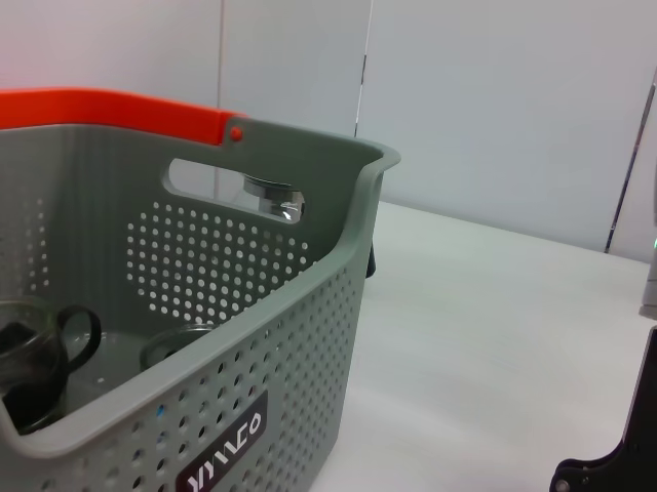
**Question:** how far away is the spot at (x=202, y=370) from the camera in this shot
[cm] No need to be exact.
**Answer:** I'd say 21 cm.

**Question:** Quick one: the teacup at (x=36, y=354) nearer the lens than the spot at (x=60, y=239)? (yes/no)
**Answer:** Yes.

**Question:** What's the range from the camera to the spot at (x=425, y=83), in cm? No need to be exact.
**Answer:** Its depth is about 88 cm.

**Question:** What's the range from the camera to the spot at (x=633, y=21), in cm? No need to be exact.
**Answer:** Depth: 76 cm.

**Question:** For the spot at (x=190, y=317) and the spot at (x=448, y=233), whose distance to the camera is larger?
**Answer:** The spot at (x=448, y=233) is farther.

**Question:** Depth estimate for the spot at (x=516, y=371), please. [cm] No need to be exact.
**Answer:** Around 51 cm.

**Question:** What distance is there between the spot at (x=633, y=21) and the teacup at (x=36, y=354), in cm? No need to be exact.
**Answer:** That's roughly 76 cm.

